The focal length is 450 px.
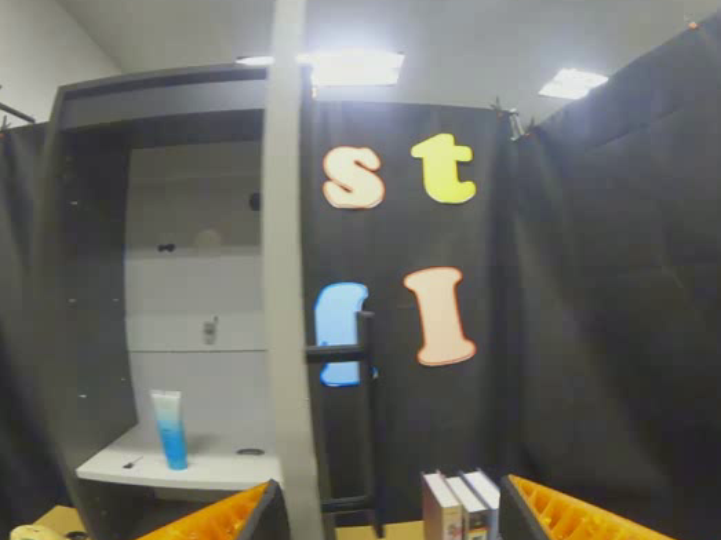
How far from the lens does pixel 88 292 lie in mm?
642

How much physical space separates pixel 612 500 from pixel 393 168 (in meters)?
1.277

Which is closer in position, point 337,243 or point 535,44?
point 337,243

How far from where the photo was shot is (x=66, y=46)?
190.0 centimetres

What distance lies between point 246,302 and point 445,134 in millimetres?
1017

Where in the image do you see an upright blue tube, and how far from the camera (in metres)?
(170, 429), 0.554 metres

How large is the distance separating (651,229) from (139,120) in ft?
3.318

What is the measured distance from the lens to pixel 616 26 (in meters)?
2.196

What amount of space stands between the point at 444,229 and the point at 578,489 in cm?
96.0

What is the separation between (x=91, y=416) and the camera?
588 mm

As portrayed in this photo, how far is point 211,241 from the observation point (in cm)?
81.5

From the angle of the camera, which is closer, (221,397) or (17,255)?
(221,397)

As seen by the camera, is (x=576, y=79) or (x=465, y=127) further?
(x=576, y=79)

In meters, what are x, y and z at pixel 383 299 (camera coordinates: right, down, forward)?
(0.067, 0.098, 1.307)

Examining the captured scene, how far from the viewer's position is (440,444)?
1203 mm

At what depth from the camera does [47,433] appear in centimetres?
90.9

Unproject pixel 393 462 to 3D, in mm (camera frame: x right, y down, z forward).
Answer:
(87, 629, 1180)

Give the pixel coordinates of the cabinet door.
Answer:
[292,305]

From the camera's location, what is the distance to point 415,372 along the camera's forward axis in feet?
4.115
